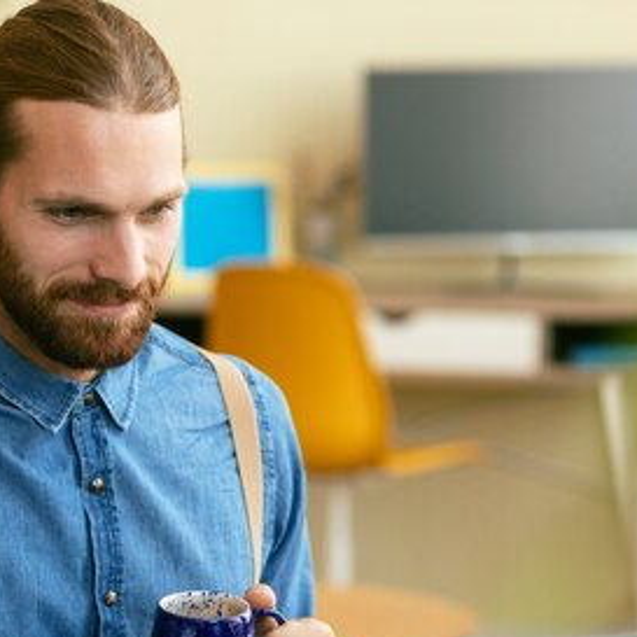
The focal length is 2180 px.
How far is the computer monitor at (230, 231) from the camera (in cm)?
516.8
